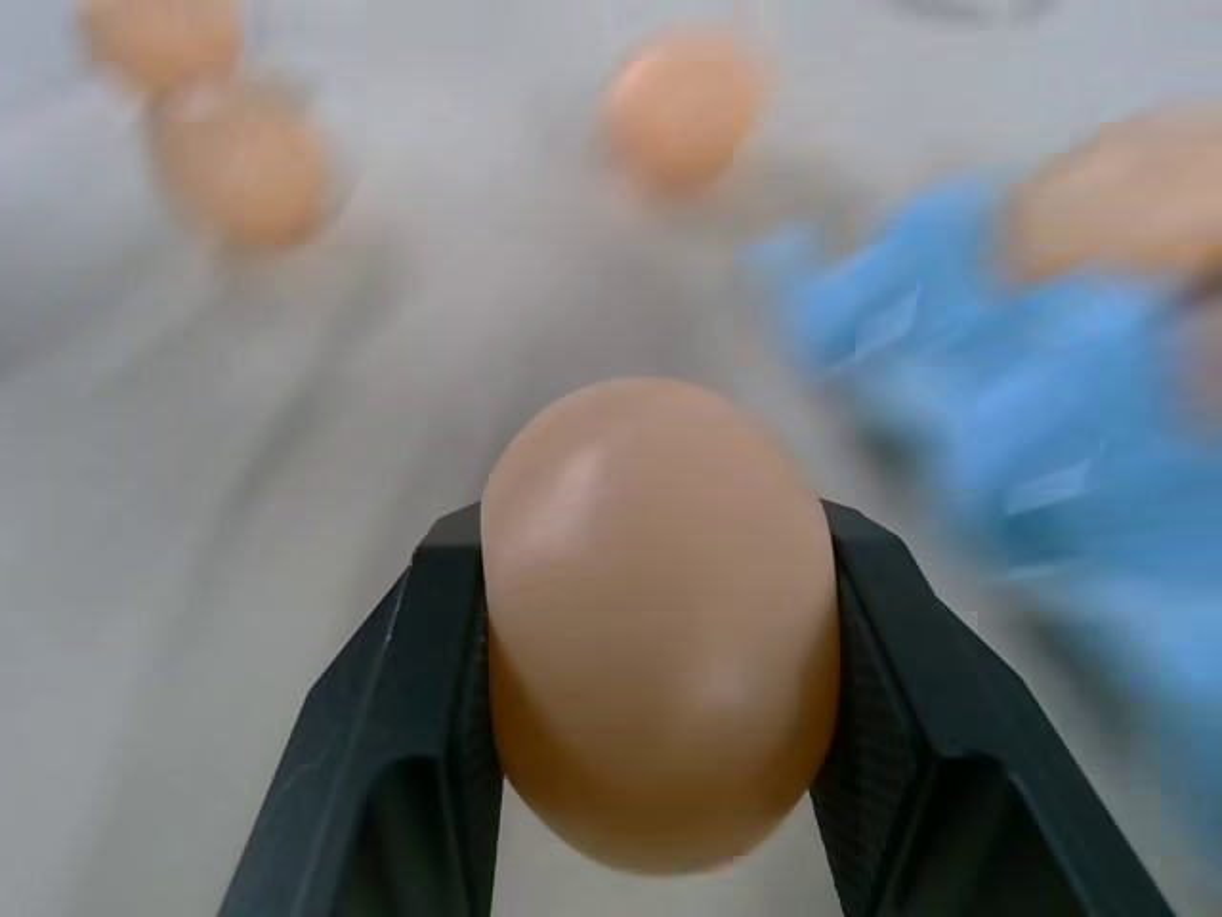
the egg camera depth	0.065 m
the egg width	0.032 m
the egg max extent	0.048 m
